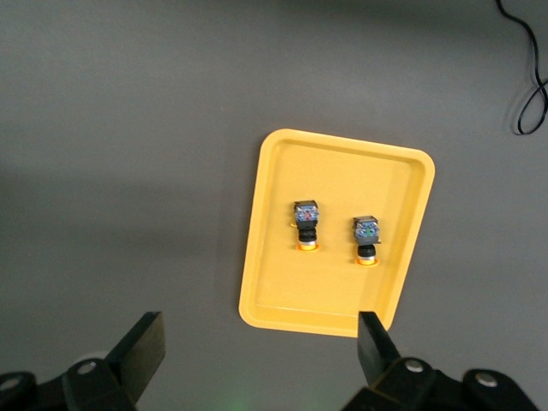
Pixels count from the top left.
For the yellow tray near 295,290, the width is 0.262 m.
